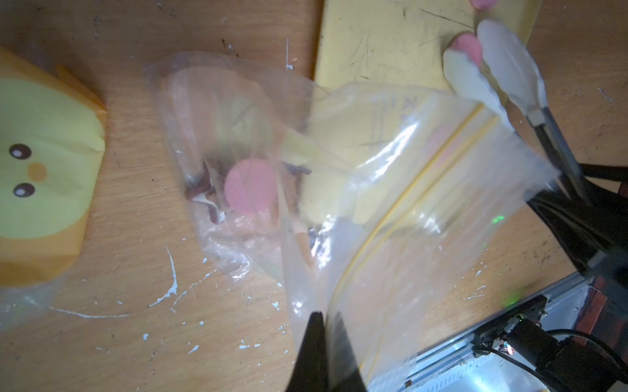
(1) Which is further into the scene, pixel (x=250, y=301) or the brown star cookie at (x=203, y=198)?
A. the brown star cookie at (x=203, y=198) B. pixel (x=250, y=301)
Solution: B
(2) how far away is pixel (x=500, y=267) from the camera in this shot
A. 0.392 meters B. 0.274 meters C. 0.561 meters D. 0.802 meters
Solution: A
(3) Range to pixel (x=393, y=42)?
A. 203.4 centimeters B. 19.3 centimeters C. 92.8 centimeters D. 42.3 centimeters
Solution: B
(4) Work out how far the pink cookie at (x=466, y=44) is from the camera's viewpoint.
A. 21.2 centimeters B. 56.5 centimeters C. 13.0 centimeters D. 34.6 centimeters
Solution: A
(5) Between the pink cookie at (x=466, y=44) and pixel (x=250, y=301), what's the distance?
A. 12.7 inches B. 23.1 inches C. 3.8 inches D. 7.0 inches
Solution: A
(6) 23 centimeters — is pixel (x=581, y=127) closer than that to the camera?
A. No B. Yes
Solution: A
